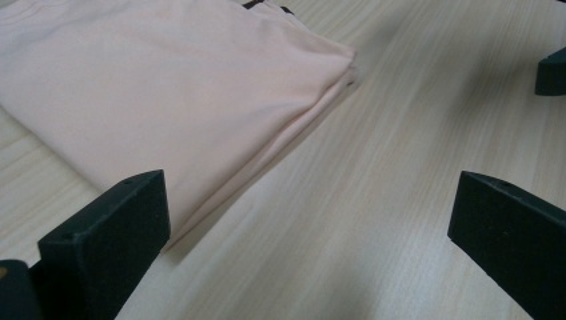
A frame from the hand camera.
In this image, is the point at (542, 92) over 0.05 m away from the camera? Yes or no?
yes
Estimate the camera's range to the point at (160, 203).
roughly 0.081 m
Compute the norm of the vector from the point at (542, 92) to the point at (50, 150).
roughly 0.247 m
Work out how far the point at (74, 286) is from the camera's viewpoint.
roughly 0.054 m
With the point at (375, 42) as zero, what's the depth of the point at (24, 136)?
roughly -0.061 m
